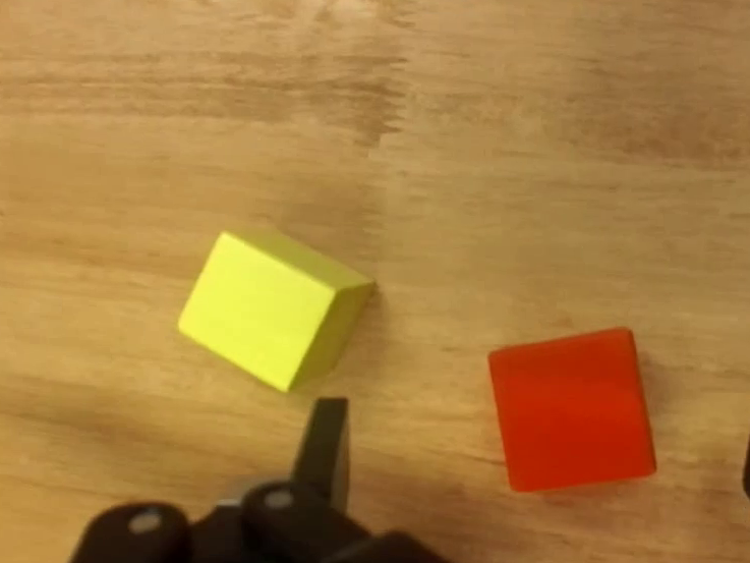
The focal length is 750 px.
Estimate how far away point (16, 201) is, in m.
0.23
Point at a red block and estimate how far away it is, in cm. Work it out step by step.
Pixel: (569, 388)
Opposite edges: (500, 424), (644, 400)
Apparent size = sqrt((644 - 500)^2 + (424 - 400)^2) = 146 px
True size: about 3.2 cm
Distance = focal length * true size / apparent size = 750 * 3.2 / 146 = 16.4 cm
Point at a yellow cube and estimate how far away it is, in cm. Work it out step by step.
Pixel: (275, 303)
Opposite edges: (203, 271), (344, 344)
Apparent size = sqrt((344 - 203)^2 + (344 - 271)^2) = 159 px
True size: about 4.0 cm
Distance = focal length * true size / apparent size = 750 * 4.0 / 159 = 18.9 cm
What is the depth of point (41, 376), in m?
0.23
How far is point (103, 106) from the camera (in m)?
0.23
